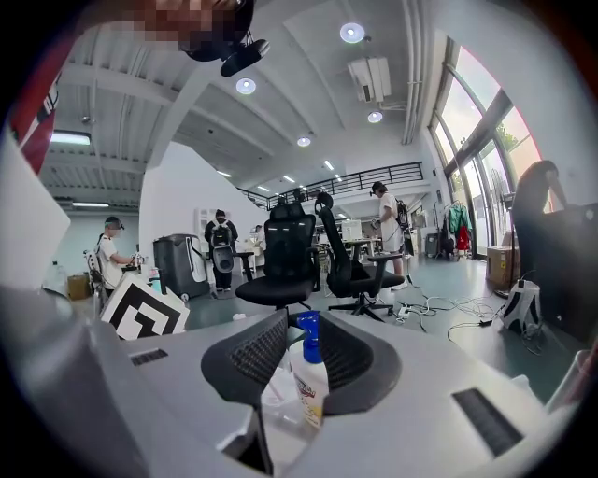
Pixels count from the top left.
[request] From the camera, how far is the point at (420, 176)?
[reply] It's about 449 cm away.
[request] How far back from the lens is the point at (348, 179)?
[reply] The camera is 600 cm from the point at (348, 179).
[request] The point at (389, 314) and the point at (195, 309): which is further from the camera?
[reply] the point at (195, 309)
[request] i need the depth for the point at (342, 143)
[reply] It's roughly 582 cm from the lens.
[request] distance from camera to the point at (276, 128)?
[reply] It's 543 cm away.
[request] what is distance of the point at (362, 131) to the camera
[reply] Around 525 cm.
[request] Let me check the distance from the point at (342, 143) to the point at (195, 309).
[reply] It comes to 780 cm.
